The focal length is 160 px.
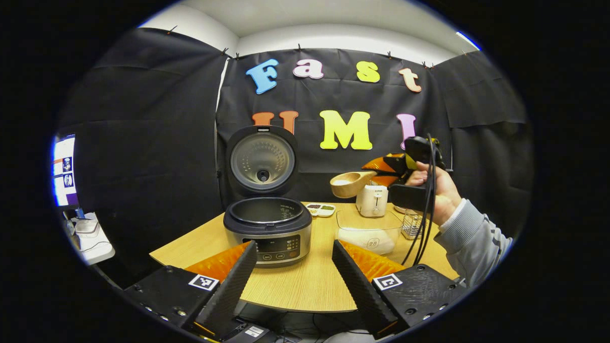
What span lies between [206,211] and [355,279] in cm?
115.4

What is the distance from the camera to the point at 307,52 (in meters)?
0.926

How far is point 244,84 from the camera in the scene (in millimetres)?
981

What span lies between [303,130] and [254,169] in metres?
0.593

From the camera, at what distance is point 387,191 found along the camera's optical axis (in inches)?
24.91

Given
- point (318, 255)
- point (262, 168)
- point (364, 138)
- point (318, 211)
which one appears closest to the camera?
point (318, 255)

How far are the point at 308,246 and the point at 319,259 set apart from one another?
7.4 centimetres

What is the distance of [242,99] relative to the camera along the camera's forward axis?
0.991 m

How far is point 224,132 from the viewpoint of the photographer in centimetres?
100.8

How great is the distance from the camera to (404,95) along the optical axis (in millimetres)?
872

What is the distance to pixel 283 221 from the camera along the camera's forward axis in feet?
1.104

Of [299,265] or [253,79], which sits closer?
[299,265]

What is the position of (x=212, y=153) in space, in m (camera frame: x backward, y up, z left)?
(-1.003, 0.149, 0.652)

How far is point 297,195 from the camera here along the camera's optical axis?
1009mm

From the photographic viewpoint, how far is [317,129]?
972 millimetres

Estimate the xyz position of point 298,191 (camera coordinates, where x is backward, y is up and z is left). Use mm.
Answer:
(-1007, -144, 38)

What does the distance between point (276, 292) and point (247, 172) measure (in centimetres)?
38.4

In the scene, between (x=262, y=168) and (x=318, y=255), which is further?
(x=262, y=168)

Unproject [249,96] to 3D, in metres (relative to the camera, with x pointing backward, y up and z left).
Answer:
(-0.988, 0.612, 0.395)

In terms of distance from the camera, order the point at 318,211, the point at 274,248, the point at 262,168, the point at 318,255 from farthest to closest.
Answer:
the point at 318,211, the point at 262,168, the point at 318,255, the point at 274,248

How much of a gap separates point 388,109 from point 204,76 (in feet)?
4.344

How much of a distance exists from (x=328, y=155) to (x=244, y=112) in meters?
0.672

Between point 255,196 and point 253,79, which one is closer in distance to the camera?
point 255,196
